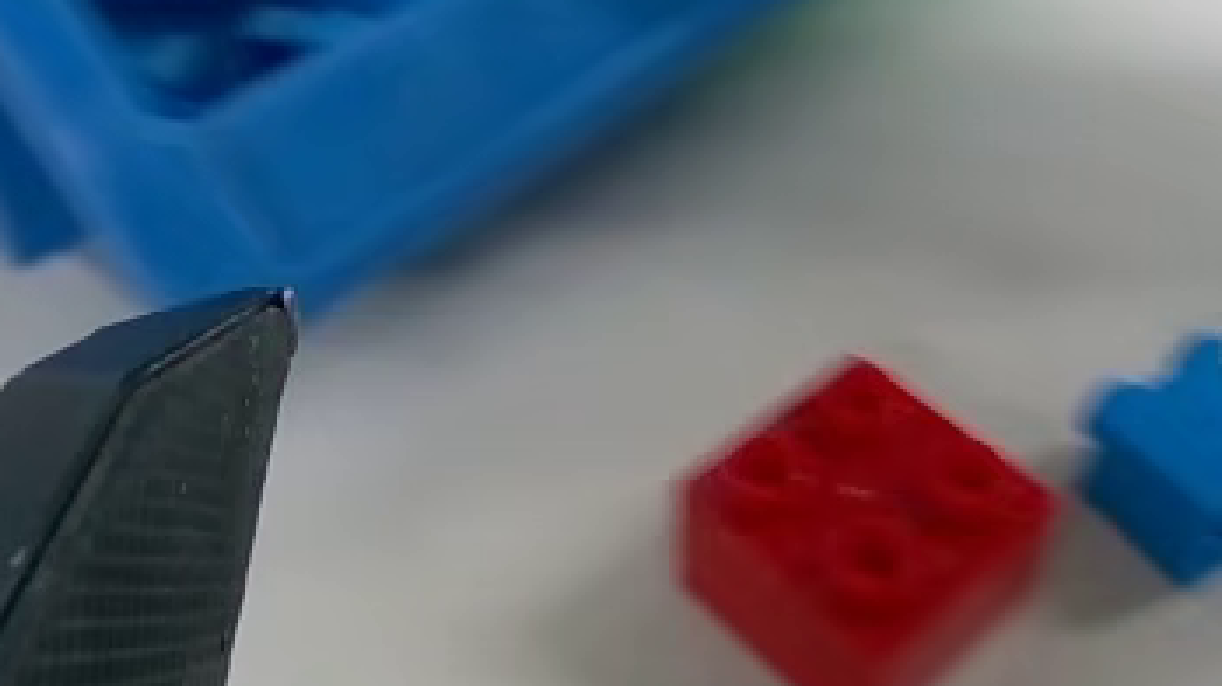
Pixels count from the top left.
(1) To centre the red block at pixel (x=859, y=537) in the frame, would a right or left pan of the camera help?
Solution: right
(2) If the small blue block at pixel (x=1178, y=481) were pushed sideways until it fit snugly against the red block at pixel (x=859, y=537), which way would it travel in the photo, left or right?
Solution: left
